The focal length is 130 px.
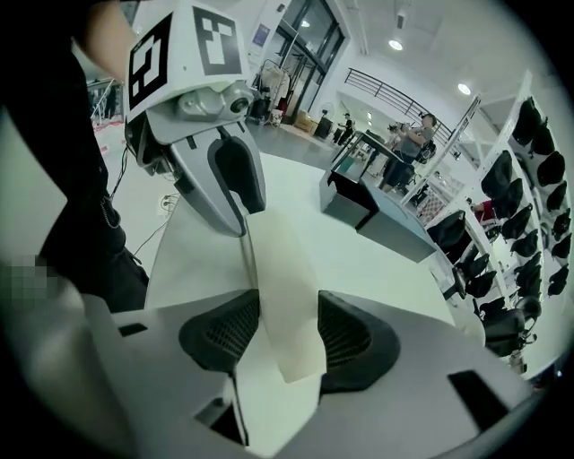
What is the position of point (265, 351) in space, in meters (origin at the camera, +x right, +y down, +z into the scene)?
(-0.020, 0.112, 0.094)

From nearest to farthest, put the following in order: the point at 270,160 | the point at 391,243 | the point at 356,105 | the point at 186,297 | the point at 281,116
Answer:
1. the point at 186,297
2. the point at 391,243
3. the point at 270,160
4. the point at 281,116
5. the point at 356,105

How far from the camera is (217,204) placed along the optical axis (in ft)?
0.311

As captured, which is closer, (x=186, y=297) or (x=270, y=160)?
(x=186, y=297)

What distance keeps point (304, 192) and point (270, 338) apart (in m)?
0.269

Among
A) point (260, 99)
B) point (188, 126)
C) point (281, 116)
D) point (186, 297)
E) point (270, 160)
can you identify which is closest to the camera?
point (188, 126)

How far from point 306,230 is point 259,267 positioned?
0.100 metres

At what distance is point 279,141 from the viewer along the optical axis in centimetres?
235.5

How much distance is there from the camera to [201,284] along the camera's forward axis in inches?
4.52

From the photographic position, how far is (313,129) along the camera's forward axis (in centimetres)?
423.7

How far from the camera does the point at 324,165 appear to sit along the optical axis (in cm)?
222.5

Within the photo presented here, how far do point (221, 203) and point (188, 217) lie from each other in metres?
0.101

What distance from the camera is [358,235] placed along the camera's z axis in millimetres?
264

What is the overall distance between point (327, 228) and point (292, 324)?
0.170 m

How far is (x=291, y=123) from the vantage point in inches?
165.06

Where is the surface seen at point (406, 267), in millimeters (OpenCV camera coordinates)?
(285, 102, 261)

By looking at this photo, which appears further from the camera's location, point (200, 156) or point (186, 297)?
point (186, 297)

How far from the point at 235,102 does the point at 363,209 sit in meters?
0.254

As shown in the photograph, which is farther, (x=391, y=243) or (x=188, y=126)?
(x=391, y=243)

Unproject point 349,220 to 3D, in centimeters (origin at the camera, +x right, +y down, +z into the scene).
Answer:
(12.4, -1.1, 26.4)

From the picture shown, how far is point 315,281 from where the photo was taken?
0.519 ft

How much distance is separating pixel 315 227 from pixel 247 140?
6.48 inches

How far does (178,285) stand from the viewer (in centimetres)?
10.5
